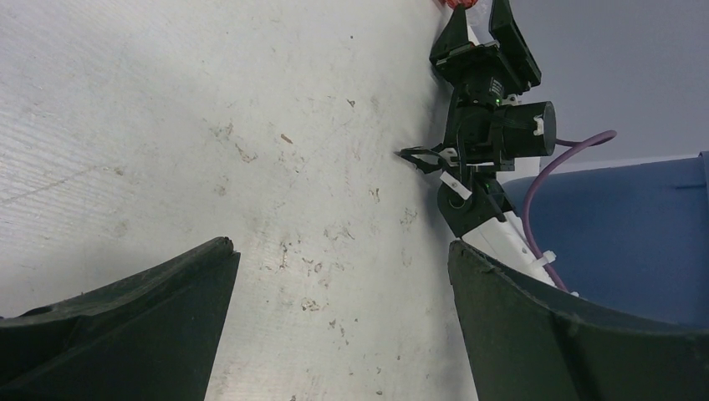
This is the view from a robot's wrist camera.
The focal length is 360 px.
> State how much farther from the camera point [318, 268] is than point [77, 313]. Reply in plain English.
That's about 0.245 m.
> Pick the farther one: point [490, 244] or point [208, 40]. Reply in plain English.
The farther one is point [490, 244].
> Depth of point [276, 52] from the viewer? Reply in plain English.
Approximately 0.284 m.
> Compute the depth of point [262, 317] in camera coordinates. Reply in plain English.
Roughly 0.271 m.
